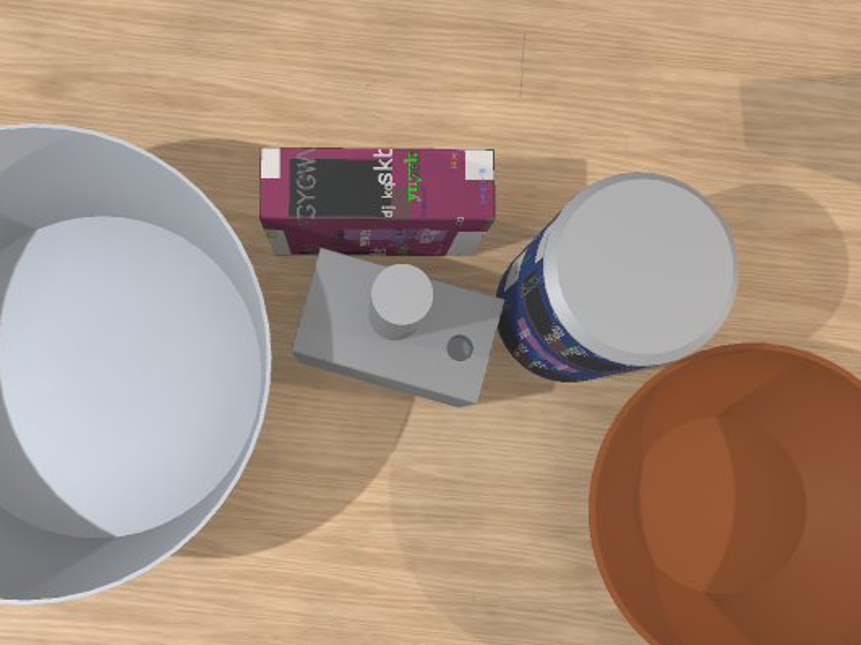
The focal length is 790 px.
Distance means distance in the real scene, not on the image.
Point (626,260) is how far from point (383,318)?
~9.3 cm

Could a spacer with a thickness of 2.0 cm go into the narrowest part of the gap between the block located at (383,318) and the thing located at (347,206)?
No

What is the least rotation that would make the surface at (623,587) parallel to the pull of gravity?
~33°

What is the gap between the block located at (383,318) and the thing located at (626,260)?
~0.5 cm

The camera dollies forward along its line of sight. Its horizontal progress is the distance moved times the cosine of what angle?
~80°

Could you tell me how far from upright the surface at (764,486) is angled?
~90°

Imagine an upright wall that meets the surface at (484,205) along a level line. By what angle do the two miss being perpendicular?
~0°

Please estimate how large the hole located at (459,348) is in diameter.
~1.2 cm

